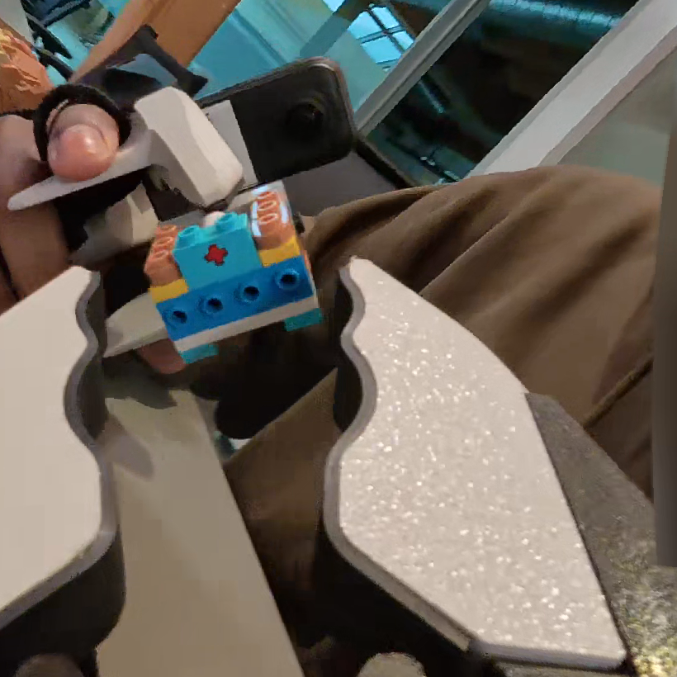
(1) Please tell me the depth of point (x=234, y=421) as seen from the camera. Round it.
Solution: 18 inches
(2) Measure point (x=449, y=468) to point (x=234, y=421), straight line. Round it.
Solution: 15 inches
(3) What distance is point (x=449, y=468) from the camera at? Round it.
Solution: 3 inches
(4) Tell me if point (x=302, y=366) is beyond 8 inches from the camera.
Solution: yes
(5) Distance of point (x=97, y=588) from the lens? Round it.
Solution: 3 inches
(6) Estimate how far from the lens point (x=611, y=53) is. Round it.
Solution: 97 inches
